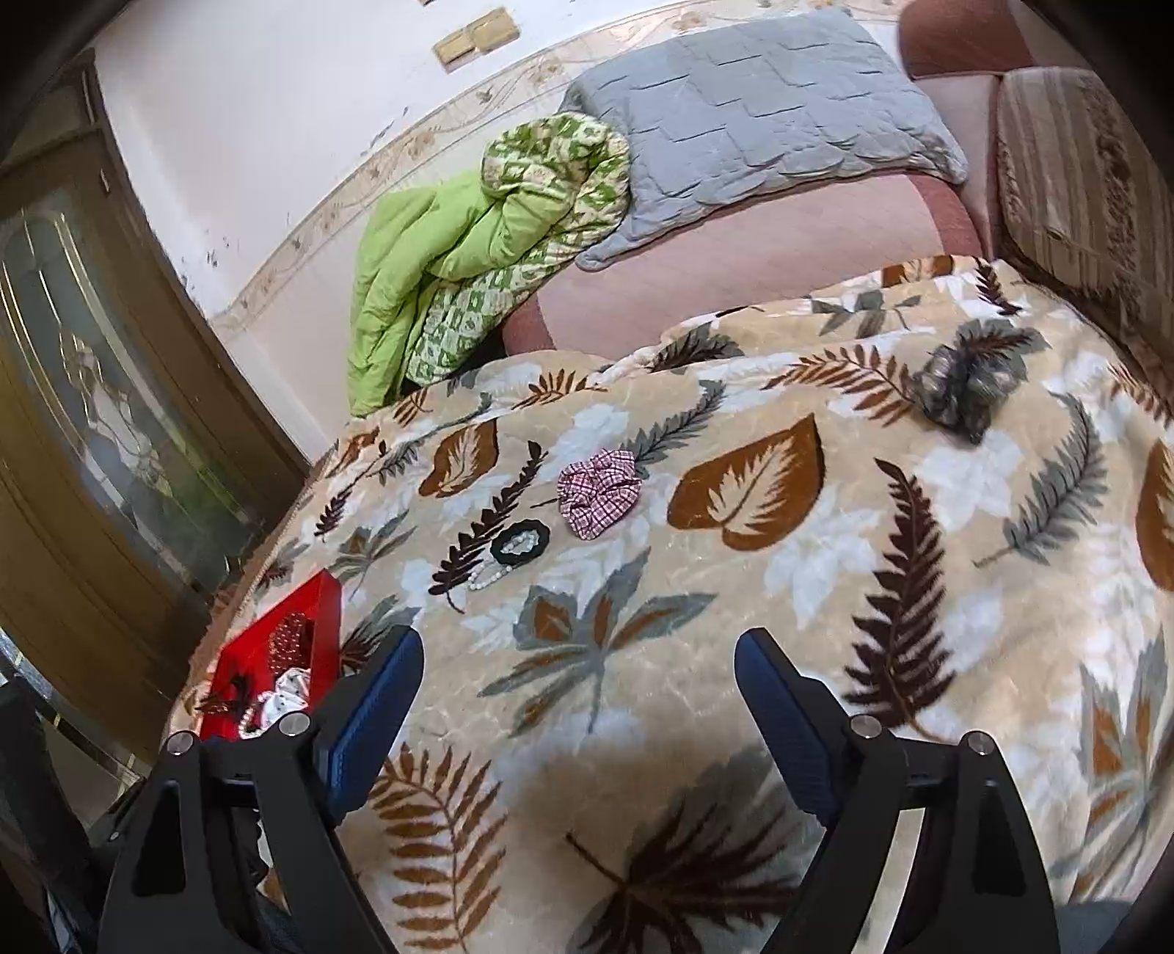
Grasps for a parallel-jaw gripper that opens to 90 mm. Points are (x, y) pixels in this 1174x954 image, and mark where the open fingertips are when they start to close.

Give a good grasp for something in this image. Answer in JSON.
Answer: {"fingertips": [[556, 515], [649, 478]]}

